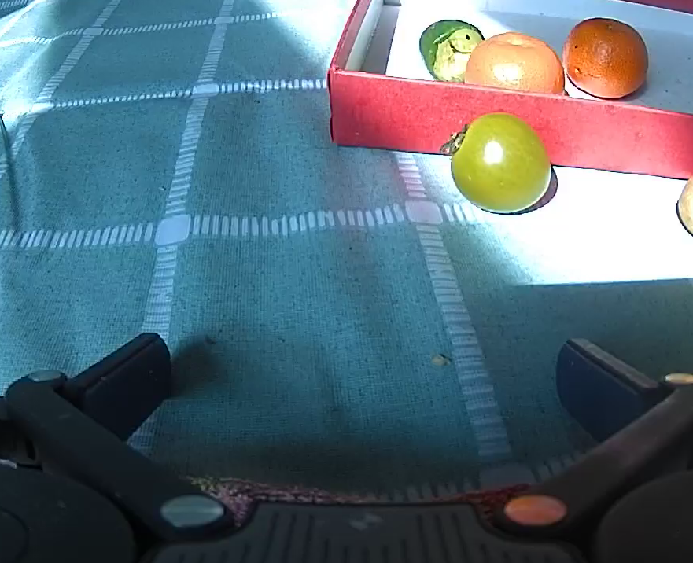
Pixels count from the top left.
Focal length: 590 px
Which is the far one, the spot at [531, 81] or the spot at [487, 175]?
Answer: the spot at [531, 81]
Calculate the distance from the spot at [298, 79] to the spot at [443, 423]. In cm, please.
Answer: 19.8 centimeters
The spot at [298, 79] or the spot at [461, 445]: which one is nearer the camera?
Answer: the spot at [461, 445]
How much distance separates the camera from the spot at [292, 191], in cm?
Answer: 21.6 centimeters
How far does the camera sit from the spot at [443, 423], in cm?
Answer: 14.7 centimeters
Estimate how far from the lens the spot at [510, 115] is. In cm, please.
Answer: 19.2 centimeters
